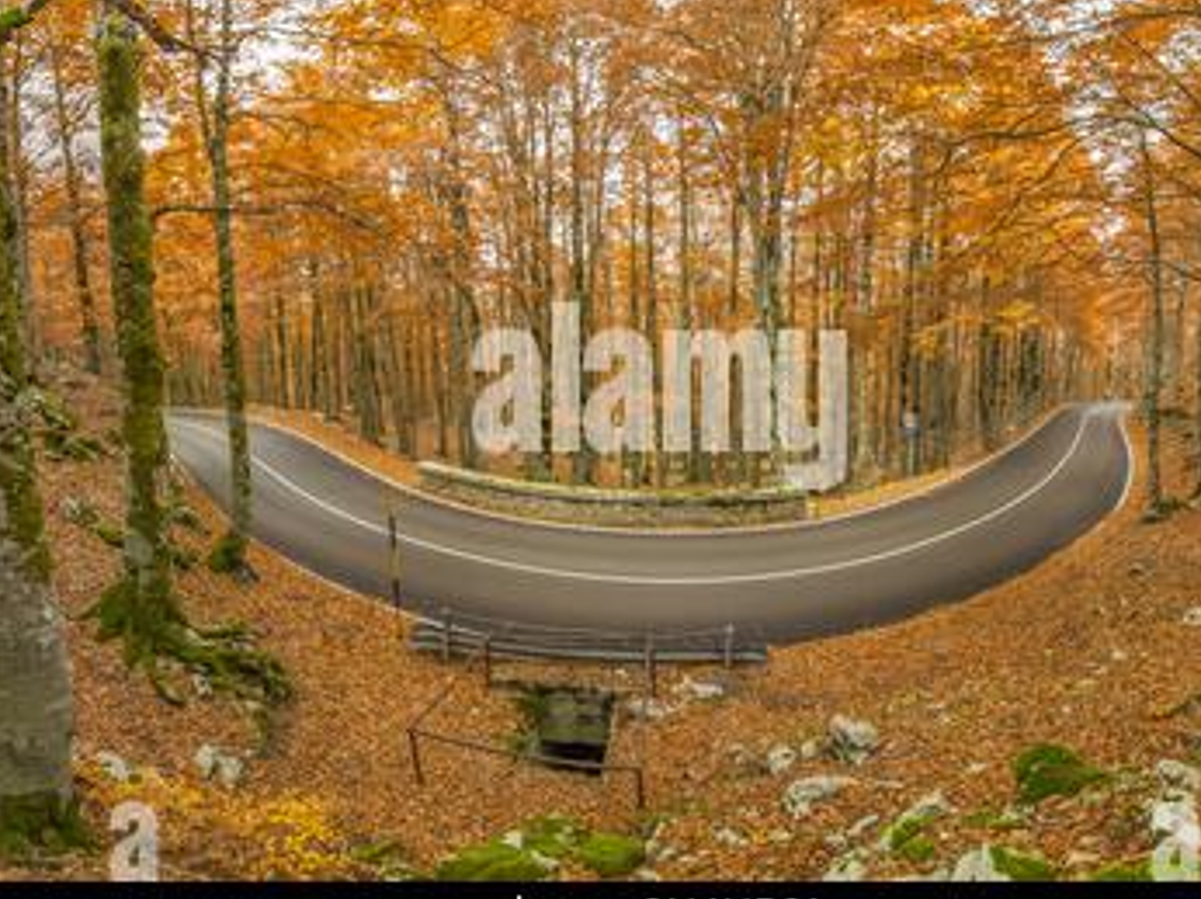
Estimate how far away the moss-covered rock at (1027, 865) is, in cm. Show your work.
Edges: (992, 858), (1056, 873)
Physical size ≈ 36.5 cm
Size in pixels = √((1056 - 992)² + (873 - 858)²) = 66 px
Focal length ≈ 880 px
Depth = focal length × physical size / size in pixels = 880 × 36.5 / 66 = 486.7 cm
